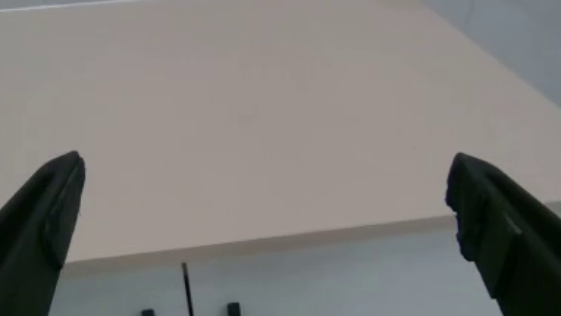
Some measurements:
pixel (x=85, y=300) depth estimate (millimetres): 395
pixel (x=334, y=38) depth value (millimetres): 604
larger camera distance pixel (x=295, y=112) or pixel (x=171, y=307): pixel (x=295, y=112)
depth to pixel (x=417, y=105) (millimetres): 505
